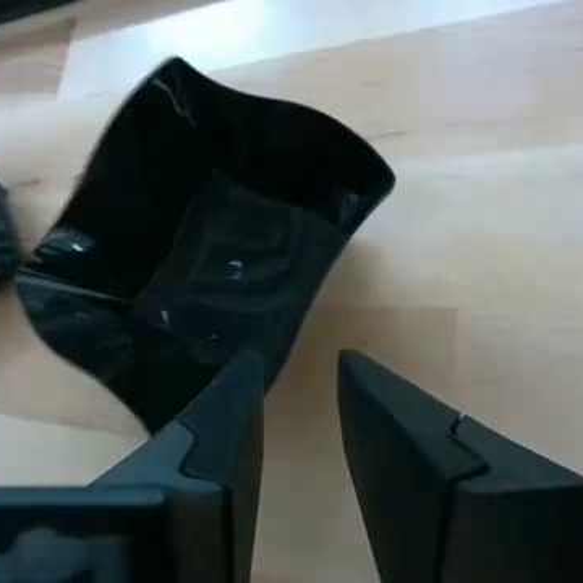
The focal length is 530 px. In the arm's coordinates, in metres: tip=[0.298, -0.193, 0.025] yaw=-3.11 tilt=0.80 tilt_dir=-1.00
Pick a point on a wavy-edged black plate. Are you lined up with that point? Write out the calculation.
Wavy-edged black plate: pixel (234, 185)
Going straight down, the gripper lands at: (365, 394)
Error right in the picture: about -0.038 m
Error up in the picture: about 0.067 m
Picture right, in the arm's axes = (cos(yaw), sin(yaw)) = (cos(-3.11), sin(-3.11)) = (-1.000, -0.032)
Picture up, in the arm's axes = (-sin(yaw), cos(yaw)) = (0.032, -1.000)
Move = error right * picture right + error up * picture up = -0.038 * (-1.000, -0.032) + 0.067 * (0.032, -1.000) = (0.040, -0.066) m
New position = tip + move = (0.298, -0.193) + (0.040, -0.066) = (0.338, -0.259) m
Distance to move = sqrt(0.040^2 + (-0.066)^2) = 0.077 m
Lined up (within 0.02 m)? 0.077 >= 0.02, so no
